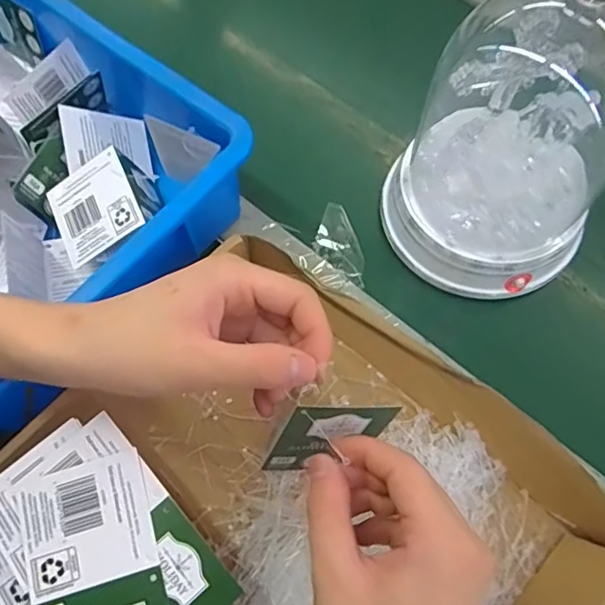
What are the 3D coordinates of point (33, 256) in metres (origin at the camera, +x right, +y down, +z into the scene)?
(-0.206, -0.035, 0.414)

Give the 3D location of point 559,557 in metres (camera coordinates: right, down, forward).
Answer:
(0.156, 0.155, 0.326)

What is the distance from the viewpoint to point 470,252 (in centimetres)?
39.5

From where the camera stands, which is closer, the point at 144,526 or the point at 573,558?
the point at 144,526

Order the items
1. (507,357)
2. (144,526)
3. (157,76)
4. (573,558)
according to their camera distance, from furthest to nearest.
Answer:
(507,357) → (157,76) → (573,558) → (144,526)

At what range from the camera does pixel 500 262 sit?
1.282 ft

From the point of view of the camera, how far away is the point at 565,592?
303 mm

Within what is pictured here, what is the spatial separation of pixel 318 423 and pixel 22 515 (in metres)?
0.169

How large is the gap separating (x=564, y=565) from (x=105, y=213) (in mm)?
371

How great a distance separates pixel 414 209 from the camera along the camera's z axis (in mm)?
410

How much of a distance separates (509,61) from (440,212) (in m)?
0.103

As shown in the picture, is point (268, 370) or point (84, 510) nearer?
point (268, 370)

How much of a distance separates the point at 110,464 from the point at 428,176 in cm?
30.0

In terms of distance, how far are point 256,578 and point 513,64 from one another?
35.1 cm

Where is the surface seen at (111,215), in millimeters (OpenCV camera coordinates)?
(-132, -59, 377)

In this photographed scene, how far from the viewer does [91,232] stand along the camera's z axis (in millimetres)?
380

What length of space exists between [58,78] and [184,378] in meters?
0.305

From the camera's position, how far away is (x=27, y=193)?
390 millimetres

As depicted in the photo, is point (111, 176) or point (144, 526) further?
point (111, 176)

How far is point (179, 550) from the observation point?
0.897 ft

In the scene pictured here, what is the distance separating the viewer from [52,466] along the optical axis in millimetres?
294

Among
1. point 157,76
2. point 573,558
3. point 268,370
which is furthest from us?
point 157,76

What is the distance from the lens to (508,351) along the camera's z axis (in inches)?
32.68
